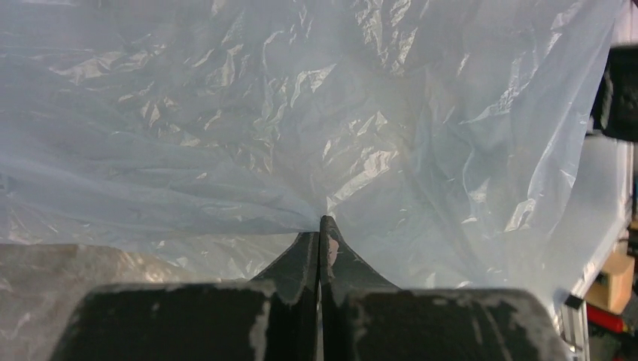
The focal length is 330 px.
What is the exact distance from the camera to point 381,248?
0.922 ft

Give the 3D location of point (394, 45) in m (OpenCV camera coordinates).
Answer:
(0.057, -0.110, 0.263)

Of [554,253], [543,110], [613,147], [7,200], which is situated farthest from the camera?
[613,147]

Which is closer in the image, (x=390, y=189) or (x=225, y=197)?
(x=225, y=197)

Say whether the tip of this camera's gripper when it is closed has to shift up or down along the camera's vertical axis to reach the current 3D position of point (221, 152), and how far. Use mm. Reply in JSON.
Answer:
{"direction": "up", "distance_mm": 36}

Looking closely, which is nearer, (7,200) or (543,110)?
(7,200)

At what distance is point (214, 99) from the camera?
196mm

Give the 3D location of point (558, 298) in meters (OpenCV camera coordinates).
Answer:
(0.440, 0.219, 0.604)

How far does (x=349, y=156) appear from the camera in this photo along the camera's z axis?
25.2 cm

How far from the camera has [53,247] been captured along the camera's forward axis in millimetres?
168

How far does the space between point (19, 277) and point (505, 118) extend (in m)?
0.41

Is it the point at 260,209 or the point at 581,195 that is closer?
the point at 260,209

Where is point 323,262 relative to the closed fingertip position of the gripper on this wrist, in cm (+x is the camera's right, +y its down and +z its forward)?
(0.2, 0.5, -5.6)

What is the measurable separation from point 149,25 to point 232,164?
0.284 ft

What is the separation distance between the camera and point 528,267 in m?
0.49

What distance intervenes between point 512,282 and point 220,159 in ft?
1.51

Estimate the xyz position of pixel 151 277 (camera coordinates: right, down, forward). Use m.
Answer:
(-0.105, 0.059, 0.197)

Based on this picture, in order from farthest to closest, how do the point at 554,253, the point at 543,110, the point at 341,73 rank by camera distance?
the point at 554,253
the point at 543,110
the point at 341,73

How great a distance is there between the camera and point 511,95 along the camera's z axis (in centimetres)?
35.0

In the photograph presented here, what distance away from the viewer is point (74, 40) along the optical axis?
0.517ft

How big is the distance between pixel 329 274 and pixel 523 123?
14.57 inches

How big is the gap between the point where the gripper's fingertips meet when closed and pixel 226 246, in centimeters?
8.8

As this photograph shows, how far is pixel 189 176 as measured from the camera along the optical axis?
0.616ft

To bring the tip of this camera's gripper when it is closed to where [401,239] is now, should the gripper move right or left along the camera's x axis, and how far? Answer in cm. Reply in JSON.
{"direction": "right", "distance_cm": 7.2}

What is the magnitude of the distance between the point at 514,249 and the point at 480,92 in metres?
0.24

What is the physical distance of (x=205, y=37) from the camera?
0.19 m

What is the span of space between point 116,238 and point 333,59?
182mm
